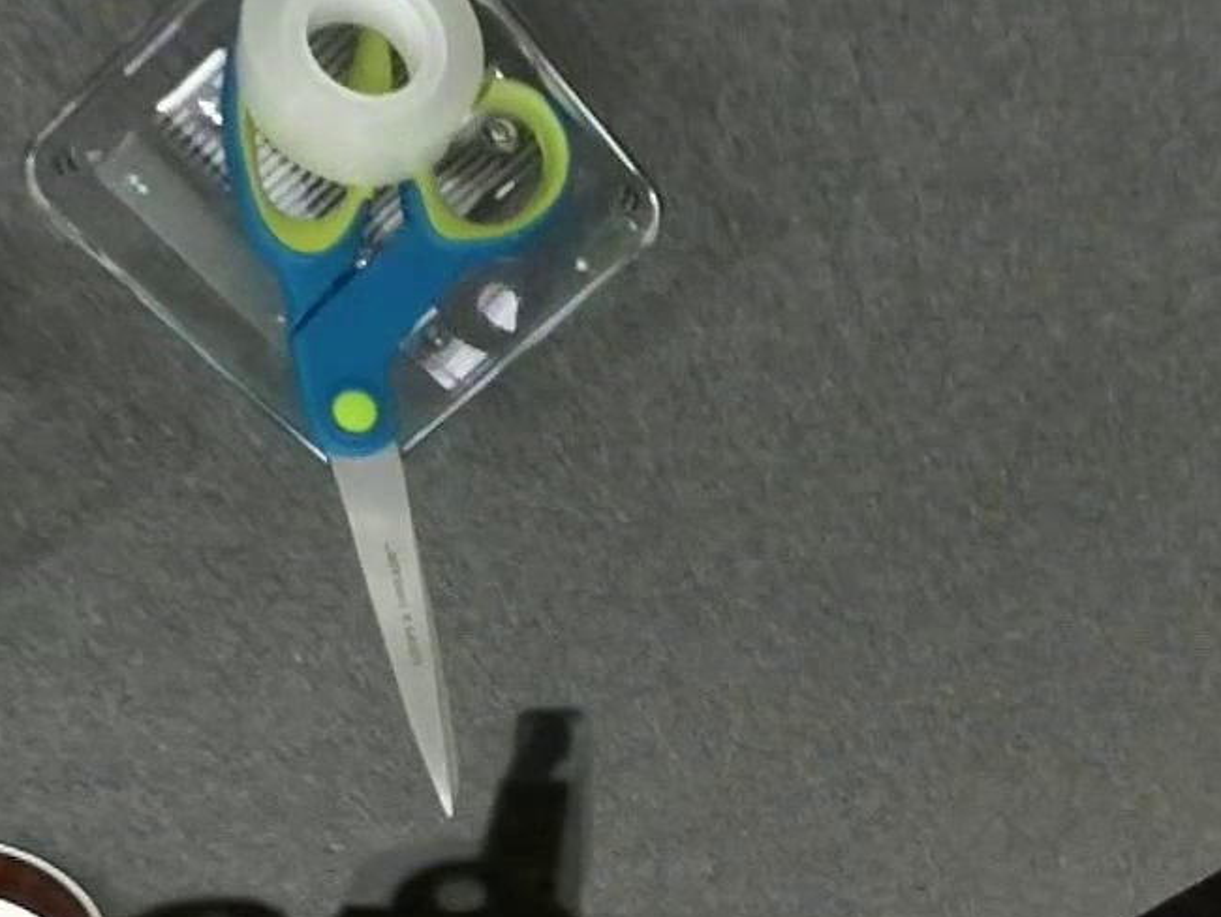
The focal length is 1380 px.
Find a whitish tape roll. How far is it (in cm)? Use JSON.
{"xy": [342, 117], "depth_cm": 30.3}
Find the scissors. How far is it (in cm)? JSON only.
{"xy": [359, 299], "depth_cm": 31.2}
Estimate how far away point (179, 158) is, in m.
0.31
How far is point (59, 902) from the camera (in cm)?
45.5
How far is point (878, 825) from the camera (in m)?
0.52
